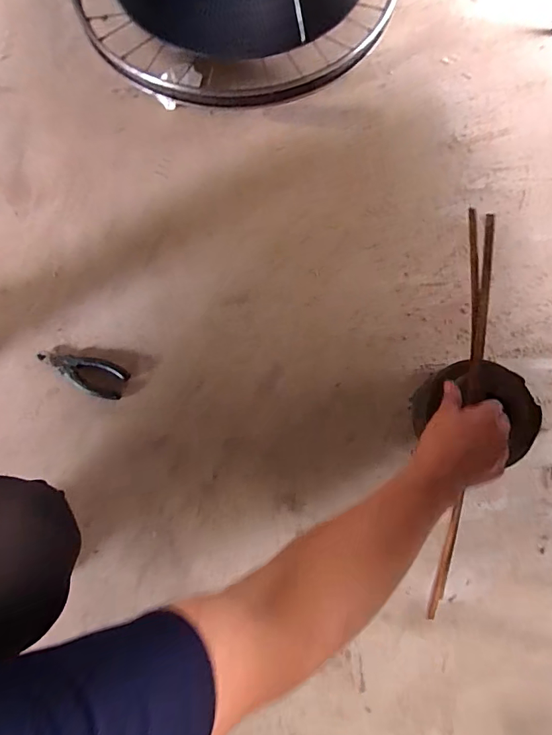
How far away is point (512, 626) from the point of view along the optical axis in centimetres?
55.9

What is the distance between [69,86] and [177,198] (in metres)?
0.35

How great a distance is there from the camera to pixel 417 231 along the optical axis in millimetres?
708

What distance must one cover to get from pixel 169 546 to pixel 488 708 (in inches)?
19.13

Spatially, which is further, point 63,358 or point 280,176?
point 280,176

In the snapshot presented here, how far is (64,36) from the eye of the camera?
77.9cm

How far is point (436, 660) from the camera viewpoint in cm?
55.0

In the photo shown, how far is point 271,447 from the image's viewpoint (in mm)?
628

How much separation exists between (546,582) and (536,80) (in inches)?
35.73

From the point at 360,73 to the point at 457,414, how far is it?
706mm

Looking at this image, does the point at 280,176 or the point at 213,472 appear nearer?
the point at 213,472

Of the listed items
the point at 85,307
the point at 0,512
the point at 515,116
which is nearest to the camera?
the point at 0,512

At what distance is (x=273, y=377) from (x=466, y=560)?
0.40 m

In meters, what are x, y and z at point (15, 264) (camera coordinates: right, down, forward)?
(-0.457, -0.182, 0.697)

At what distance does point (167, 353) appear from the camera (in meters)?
0.66

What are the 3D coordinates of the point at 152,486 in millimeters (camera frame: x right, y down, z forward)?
(-192, 185, 618)

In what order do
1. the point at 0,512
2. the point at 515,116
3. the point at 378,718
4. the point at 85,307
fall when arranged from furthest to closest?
the point at 515,116 → the point at 85,307 → the point at 378,718 → the point at 0,512

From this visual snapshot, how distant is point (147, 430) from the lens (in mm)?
636

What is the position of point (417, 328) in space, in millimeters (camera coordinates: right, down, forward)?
(237, -66, 665)

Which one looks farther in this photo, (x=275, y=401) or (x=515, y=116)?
(x=515, y=116)

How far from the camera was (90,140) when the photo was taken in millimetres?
756

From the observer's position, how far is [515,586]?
574mm

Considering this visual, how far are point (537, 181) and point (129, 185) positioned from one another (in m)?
0.75
